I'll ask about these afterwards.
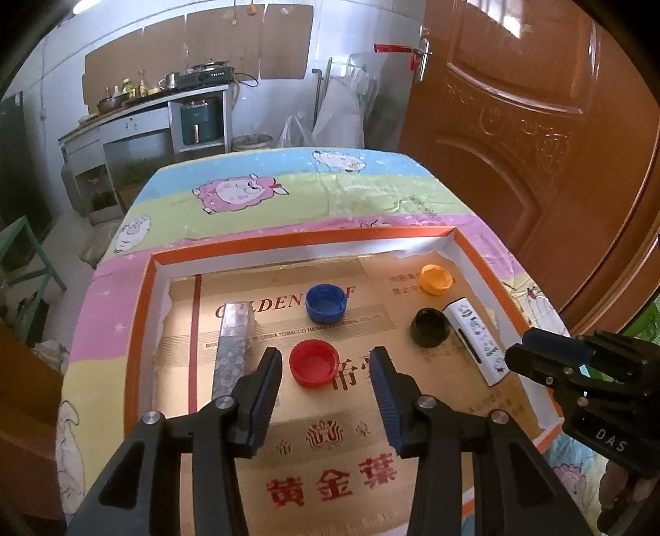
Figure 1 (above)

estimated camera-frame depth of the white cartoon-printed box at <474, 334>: 17.4 cm.
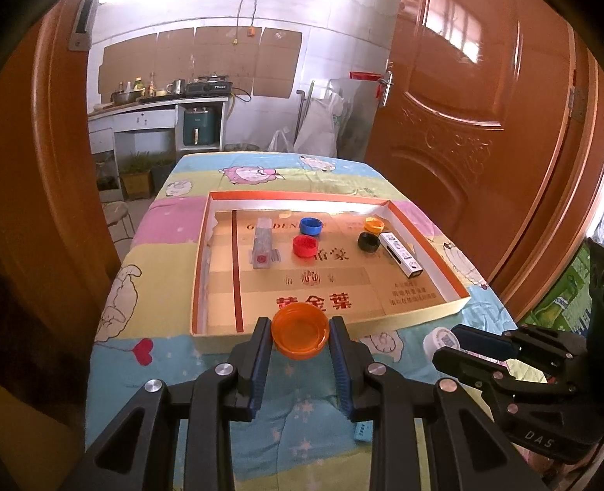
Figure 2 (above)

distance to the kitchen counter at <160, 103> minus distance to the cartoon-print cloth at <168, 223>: 83.4 cm.
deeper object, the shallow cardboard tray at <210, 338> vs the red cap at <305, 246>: The red cap.
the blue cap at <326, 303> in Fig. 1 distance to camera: 18.9 cm.
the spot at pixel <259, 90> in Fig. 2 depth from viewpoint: 169.7 cm.
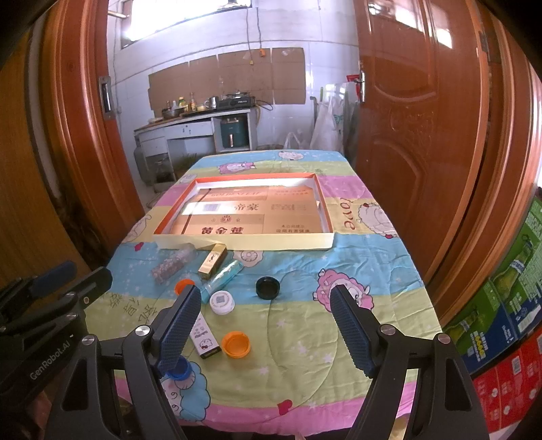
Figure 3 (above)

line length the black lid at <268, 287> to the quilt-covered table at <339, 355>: 12.1 cm.
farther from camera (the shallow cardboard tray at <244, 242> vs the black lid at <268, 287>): The shallow cardboard tray.
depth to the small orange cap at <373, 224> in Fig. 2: 36.2 cm.
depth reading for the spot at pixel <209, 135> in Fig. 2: 149.2 cm.
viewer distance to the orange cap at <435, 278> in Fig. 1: 21.5 cm.
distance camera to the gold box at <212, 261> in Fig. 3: 29.2 cm.
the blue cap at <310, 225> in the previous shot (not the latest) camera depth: 33.6 cm.
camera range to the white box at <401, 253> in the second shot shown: 30.2 cm.
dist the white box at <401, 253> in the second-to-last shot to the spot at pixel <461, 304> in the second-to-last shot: 10.6 cm.
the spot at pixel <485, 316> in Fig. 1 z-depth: 20.1 cm.
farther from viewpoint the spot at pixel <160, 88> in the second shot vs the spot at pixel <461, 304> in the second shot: The spot at pixel <160, 88> in the second shot.
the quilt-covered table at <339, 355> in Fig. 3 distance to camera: 18.4 cm.
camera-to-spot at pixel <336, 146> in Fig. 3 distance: 144.5 cm.
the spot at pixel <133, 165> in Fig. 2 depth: 146.1 cm.
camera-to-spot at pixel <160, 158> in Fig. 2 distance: 153.8 cm.
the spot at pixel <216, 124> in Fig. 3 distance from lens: 165.6 cm.
